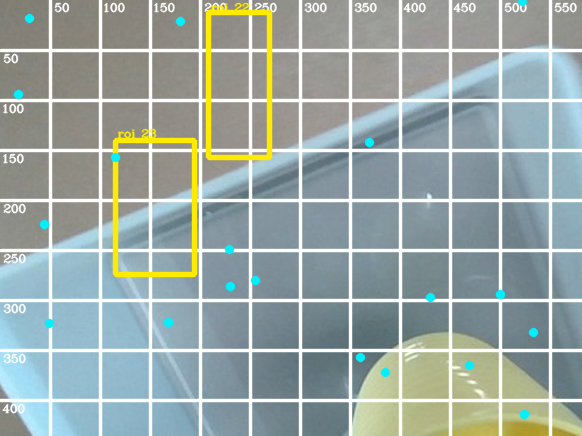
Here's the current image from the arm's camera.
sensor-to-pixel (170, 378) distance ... 0.349 metres
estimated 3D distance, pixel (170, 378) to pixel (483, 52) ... 0.241 metres
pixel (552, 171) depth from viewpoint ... 0.301 metres
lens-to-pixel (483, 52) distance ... 0.302 metres
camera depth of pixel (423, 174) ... 0.314 metres
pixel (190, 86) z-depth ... 0.325 metres
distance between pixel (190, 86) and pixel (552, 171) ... 0.188 metres
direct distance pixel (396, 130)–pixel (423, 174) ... 0.026 metres
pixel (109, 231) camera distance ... 0.336 metres
